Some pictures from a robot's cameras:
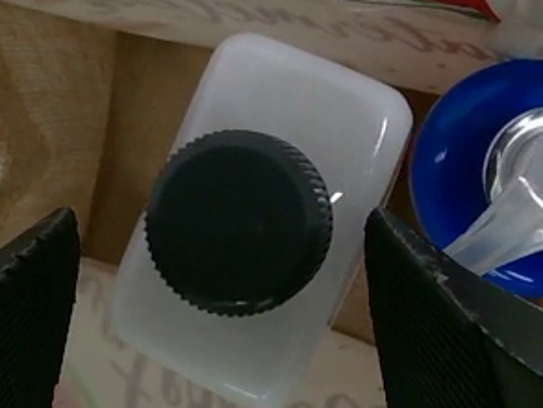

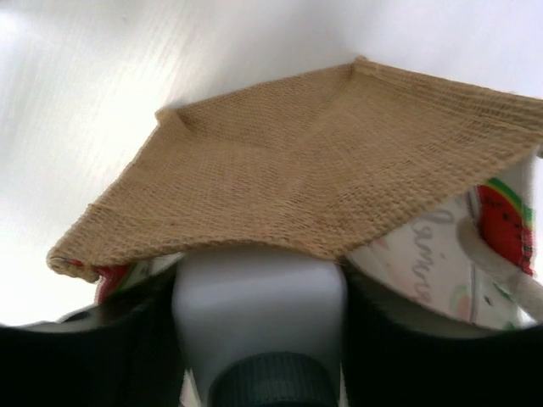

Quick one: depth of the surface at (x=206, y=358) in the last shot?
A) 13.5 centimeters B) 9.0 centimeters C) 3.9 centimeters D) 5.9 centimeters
B) 9.0 centimeters
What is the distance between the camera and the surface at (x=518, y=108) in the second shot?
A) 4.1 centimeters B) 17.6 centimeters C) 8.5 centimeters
C) 8.5 centimeters
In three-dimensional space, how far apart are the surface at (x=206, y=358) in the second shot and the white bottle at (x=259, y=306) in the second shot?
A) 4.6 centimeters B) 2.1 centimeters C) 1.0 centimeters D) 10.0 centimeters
B) 2.1 centimeters
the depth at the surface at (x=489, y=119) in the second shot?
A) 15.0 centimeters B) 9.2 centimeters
B) 9.2 centimeters
